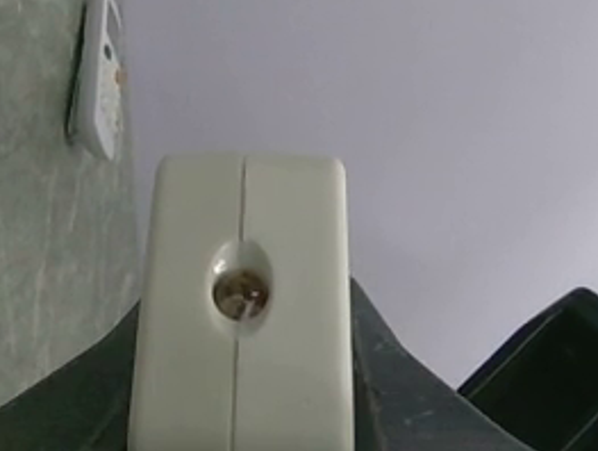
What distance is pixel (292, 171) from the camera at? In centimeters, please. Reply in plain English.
Pixel (292, 171) sits about 9.5 cm away.
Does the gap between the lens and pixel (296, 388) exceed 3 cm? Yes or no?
yes
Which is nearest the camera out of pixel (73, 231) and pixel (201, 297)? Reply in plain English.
pixel (201, 297)
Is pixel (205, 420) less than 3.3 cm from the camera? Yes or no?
no
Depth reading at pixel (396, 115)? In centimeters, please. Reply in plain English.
Its depth is about 82.1 cm.
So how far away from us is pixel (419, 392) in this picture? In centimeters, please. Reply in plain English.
About 9.7 cm from the camera.
